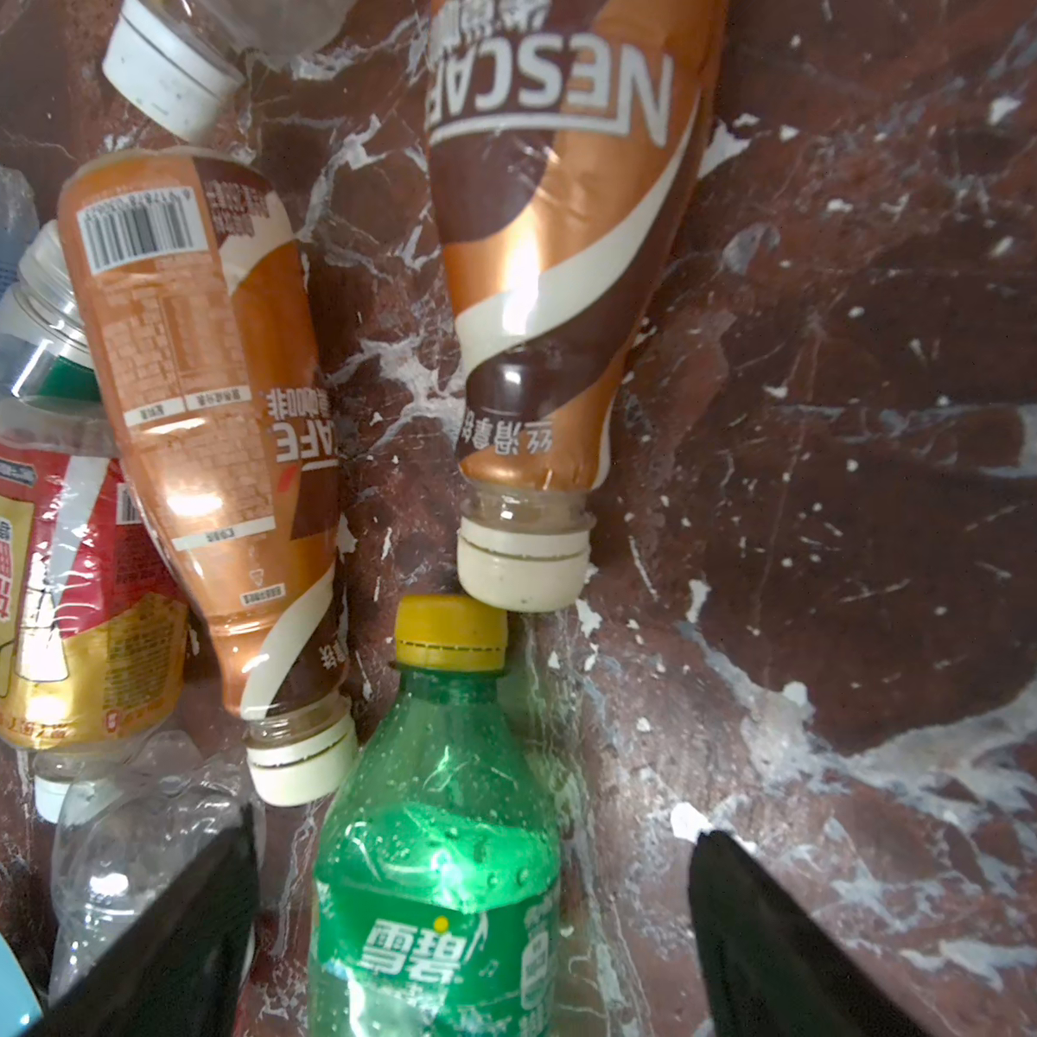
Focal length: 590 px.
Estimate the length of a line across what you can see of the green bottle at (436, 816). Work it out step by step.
True size ≈ 5.5 cm
Edge pixels: (327, 816), (554, 816)
Apparent size = 554 - 327 = 227 px
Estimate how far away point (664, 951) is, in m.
0.154
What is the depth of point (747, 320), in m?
0.137
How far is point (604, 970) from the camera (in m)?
0.162
